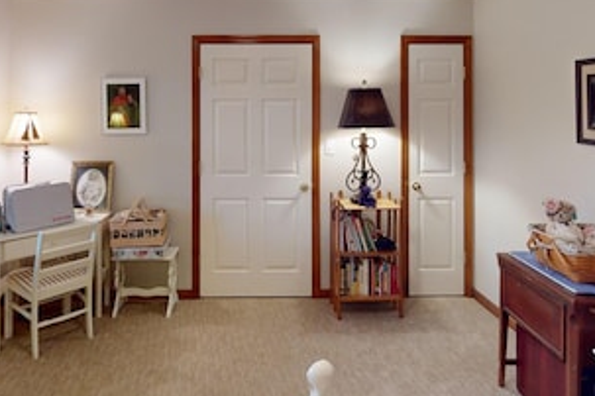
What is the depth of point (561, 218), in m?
2.529
